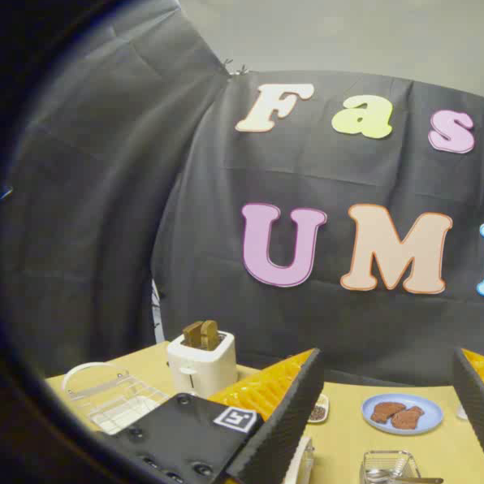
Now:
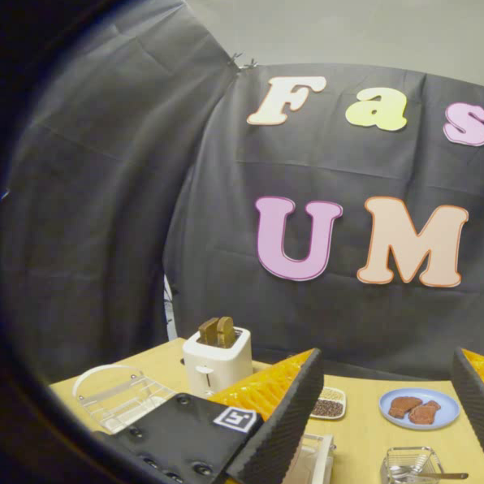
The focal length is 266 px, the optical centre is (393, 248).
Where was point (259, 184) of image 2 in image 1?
[246, 191]
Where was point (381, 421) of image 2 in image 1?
[363, 426]
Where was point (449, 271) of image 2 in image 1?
[433, 278]
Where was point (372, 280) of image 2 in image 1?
[355, 287]
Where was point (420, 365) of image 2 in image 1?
[404, 371]
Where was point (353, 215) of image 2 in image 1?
[337, 222]
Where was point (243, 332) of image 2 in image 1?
[227, 336]
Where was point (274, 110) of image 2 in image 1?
[262, 117]
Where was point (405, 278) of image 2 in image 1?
[389, 285]
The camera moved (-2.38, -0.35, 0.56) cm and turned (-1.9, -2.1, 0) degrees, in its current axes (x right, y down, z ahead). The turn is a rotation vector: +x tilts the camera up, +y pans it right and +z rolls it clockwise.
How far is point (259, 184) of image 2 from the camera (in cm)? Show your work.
Match in image 1: (246, 191)
Lens distortion: too large to triangulate
Depth: about 88.2 cm
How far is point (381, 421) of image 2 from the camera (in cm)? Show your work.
Match in image 1: (363, 426)
Lens distortion: too large to triangulate
Depth: about 49.7 cm
